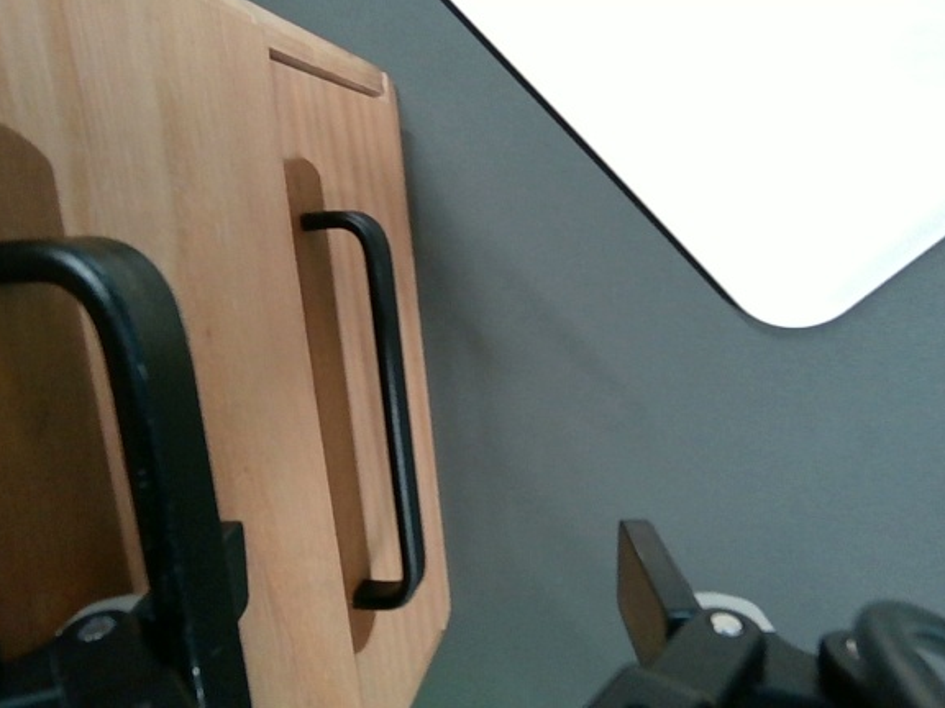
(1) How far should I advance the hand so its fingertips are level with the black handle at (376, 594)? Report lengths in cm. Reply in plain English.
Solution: Along the gripper's pointing direction, the black handle at (376, 594) lies ahead of the fingertips by 10.5cm.
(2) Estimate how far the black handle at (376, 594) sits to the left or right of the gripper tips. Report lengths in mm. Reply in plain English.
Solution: The lateral shift required before the jaws line up with the black handle at (376, 594) is 29mm left.
